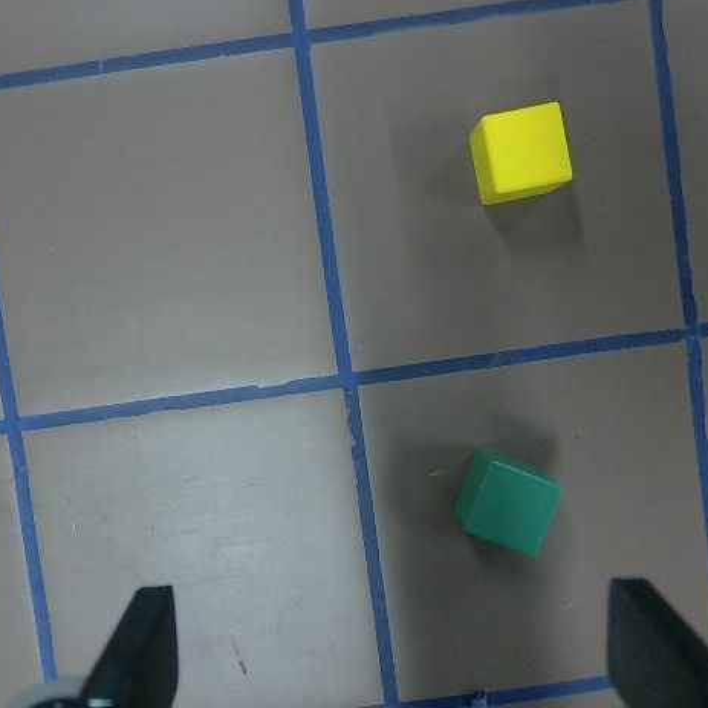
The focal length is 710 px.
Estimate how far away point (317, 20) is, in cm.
48.7
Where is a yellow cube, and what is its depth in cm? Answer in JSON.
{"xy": [519, 146], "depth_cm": 43.8}
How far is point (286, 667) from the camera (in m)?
0.50
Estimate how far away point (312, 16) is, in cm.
48.7
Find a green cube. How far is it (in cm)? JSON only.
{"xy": [508, 500], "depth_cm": 44.5}
